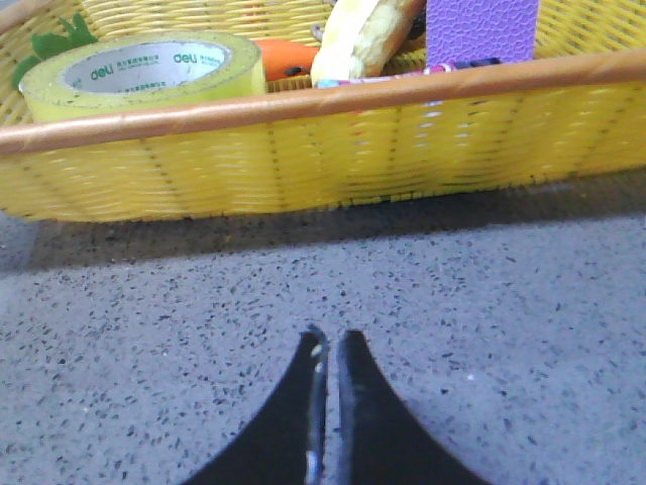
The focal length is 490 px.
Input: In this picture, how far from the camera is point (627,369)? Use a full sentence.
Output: The estimated depth of point (627,369) from the camera is 16 cm.
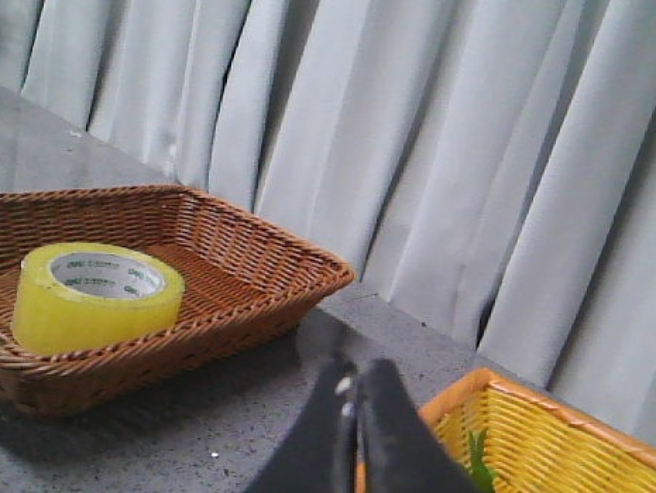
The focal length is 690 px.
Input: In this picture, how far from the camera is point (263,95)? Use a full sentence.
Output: The estimated depth of point (263,95) from the camera is 84 cm.
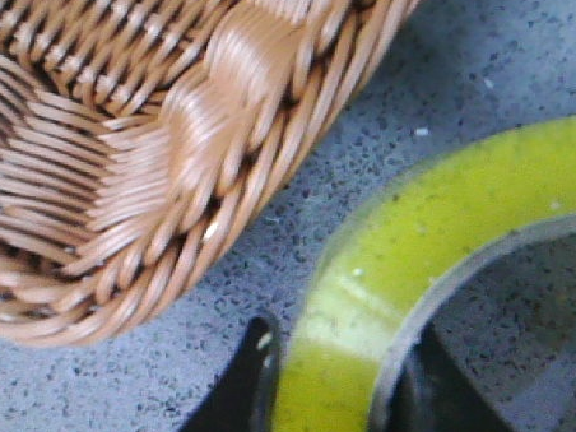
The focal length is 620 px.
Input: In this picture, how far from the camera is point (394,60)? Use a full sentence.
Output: The estimated depth of point (394,60) from the camera is 19 cm.
